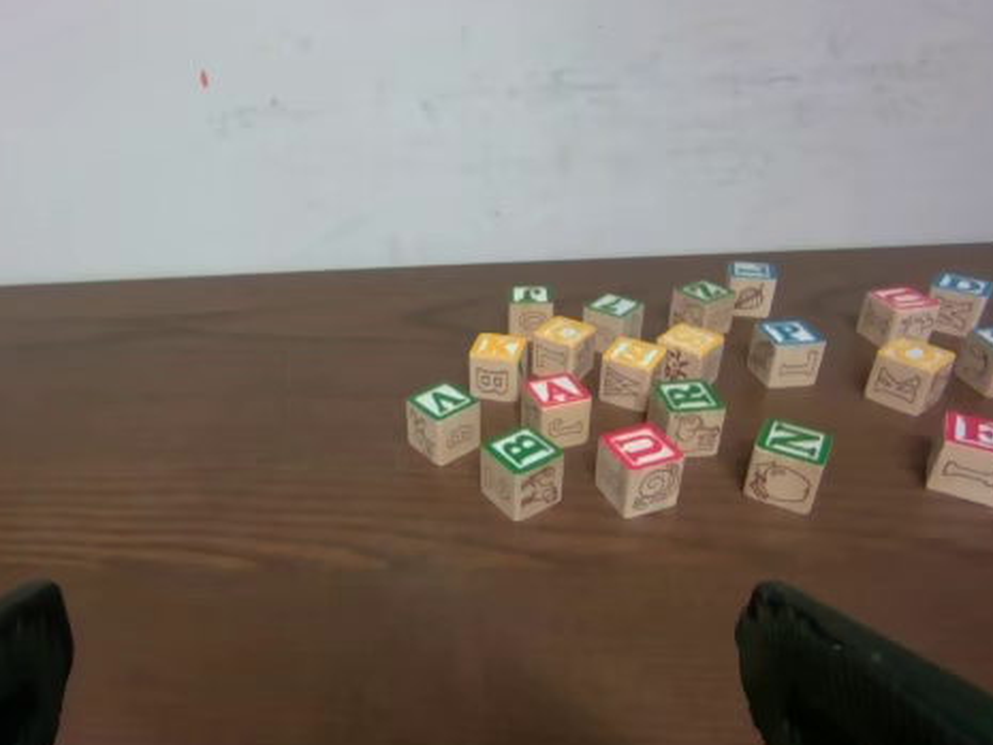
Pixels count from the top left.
**Question:** will need to grip the block at (637, 451), how wide is it
Use m. Digits only.
**Answer:** 0.043

**Question:** Ignore everything else; how wide is the wooden cube at (517, 460)? Use m. Digits only.
**Answer:** 0.039

